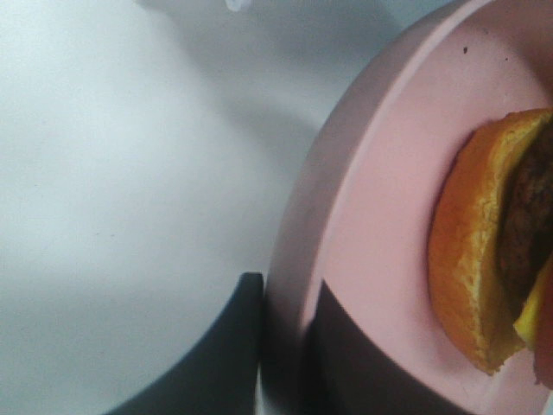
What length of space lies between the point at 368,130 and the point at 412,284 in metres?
0.095

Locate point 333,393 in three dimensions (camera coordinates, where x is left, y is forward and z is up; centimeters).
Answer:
(-0.8, 6.5, -3.1)

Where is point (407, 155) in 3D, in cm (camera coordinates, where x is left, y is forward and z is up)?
(-4.6, 15.2, 1.2)

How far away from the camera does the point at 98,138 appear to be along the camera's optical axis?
8.27 inches

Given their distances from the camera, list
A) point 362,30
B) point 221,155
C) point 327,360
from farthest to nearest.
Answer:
point 362,30, point 221,155, point 327,360

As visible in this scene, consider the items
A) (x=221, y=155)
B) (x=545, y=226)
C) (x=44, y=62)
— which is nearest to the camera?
(x=545, y=226)

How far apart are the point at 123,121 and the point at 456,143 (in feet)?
0.508

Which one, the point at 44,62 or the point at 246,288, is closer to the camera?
the point at 246,288

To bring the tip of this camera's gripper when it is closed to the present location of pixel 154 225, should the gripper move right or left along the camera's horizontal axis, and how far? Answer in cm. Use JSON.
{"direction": "left", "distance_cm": 6.6}

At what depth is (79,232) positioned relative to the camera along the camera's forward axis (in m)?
0.211

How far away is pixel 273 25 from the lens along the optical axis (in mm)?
261

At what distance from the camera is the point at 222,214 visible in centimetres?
25.9

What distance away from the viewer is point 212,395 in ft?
0.208

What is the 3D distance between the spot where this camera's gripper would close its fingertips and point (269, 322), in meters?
0.022

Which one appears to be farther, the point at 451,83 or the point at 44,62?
the point at 44,62

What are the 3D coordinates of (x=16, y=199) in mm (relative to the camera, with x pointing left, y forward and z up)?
(115, 193, -4)

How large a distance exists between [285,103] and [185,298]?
13.5cm

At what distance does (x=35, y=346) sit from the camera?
206mm

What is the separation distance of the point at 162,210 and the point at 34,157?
6.6 cm

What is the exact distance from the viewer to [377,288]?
0.499 feet

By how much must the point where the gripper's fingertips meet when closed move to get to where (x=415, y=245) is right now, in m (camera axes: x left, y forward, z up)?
(-0.053, 0.044, 0.011)

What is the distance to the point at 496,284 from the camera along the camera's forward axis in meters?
0.155

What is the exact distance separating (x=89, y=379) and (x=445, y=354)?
174mm

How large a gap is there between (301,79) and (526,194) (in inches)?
6.54

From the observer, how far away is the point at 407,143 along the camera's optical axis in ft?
0.491

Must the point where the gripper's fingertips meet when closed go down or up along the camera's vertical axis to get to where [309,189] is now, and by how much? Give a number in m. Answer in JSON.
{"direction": "up", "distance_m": 0.031}

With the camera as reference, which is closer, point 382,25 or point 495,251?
point 495,251
